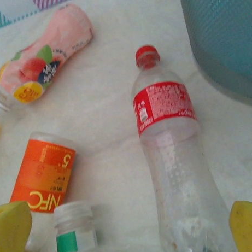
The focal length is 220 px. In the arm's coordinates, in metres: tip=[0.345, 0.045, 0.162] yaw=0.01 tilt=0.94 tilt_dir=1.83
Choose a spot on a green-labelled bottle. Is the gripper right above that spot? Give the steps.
Green-labelled bottle: pixel (78, 235)
Where the gripper would land: (171, 222)
Offset right in the picture ~ -0.091 m
Offset up in the picture ~ -0.010 m
Picture right, in the arm's axes = (cos(yaw), sin(yaw)) = (cos(0.01), sin(0.01)) = (1.000, 0.010)
Picture up, in the arm's axes = (-sin(yaw), cos(yaw)) = (-0.010, 1.000)
Move = offset right * picture right + offset up * picture up = -0.091 * (1.000, 0.010) + (-0.010) * (-0.010, 1.000) = (-0.091, -0.011) m
New position = tip + move = (0.345, 0.045) + (-0.091, -0.011) = (0.254, 0.034) m
Distance to move = sqrt((-0.091)**2 + (-0.011)**2) = 0.092 m
Lined up (within 0.02 m)? 0.092 >= 0.02, so no
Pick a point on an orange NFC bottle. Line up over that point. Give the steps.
Orange NFC bottle: pixel (45, 175)
Where the gripper would land: (171, 222)
Offset right in the picture ~ -0.130 m
Offset up in the picture ~ 0.051 m
Picture right, in the arm's axes = (cos(yaw), sin(yaw)) = (cos(0.01), sin(0.01)) = (1.000, 0.010)
Picture up, in the arm's axes = (-sin(yaw), cos(yaw)) = (-0.010, 1.000)
Move = offset right * picture right + offset up * picture up = -0.130 * (1.000, 0.010) + 0.051 * (-0.010, 1.000) = (-0.131, 0.050) m
New position = tip + move = (0.345, 0.045) + (-0.131, 0.050) = (0.214, 0.095) m
Distance to move = sqrt((-0.131)**2 + 0.050**2) = 0.140 m
Lined up to begin with (within 0.02 m)? 0.140 >= 0.02, so no
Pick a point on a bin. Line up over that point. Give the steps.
Bin: pixel (250, 49)
Where the gripper would land: (171, 222)
Offset right in the picture ~ 0.085 m
Offset up in the picture ~ 0.127 m
Picture right, in the arm's axes = (cos(yaw), sin(yaw)) = (cos(0.01), sin(0.01)) = (1.000, 0.010)
Picture up, in the arm's axes = (-sin(yaw), cos(yaw)) = (-0.010, 1.000)
Move = offset right * picture right + offset up * picture up = 0.085 * (1.000, 0.010) + 0.127 * (-0.010, 1.000) = (0.084, 0.128) m
New position = tip + move = (0.345, 0.045) + (0.084, 0.128) = (0.429, 0.173) m
Distance to move = sqrt(0.084**2 + 0.128**2) = 0.153 m
Lined up to begin with (within 0.02 m)? 0.153 >= 0.02, so no
